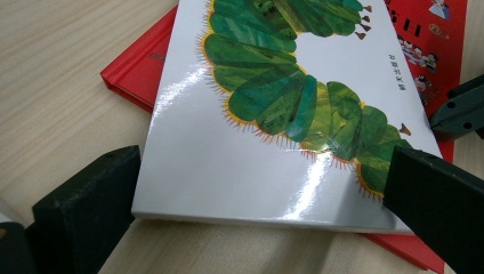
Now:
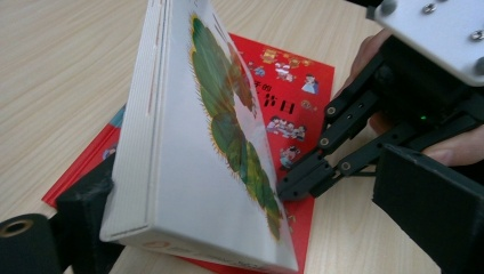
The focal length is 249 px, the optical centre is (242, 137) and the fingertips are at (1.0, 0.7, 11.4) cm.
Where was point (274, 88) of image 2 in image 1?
[394, 2]
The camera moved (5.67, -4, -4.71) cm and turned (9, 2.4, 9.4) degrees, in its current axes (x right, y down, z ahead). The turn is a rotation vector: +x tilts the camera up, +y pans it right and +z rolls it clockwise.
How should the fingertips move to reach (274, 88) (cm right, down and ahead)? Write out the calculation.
In image 1: (394, 2)
Lens distortion: small
With the camera's turn undone = (394, 2) rotated by (-9, -2.4, -9.4) degrees = (351, 32)
Shift in x = 351 - 274 = 77 px
Pixels from centre = 351 - 242 = 109 px
Depth = (focal length * move right - pixels from centre * move ahead) / shift = (249 * 5.67 - 109 * (-4.71)) / 77 = (1411.83 - (-513.39)) / 77 = 1925.22 / 77 = 25.0 cm
Right of the camera = (x - centre x) * depth / focal length = (274 - 242) * 25.0 / 249 = 3.2 cm
Down from the camera = (y - centre y) * depth / focal length = (88 - 137) * 25.0 / 249 = -4.9 cm
Offset = (right, down, depth) - fingertips = (3.2, -4.9, 25.0) - (1.0, 0.7, 11.4) = (2.2, -5.6, 13.6) cm
Would closing now pinch that exact spot? no
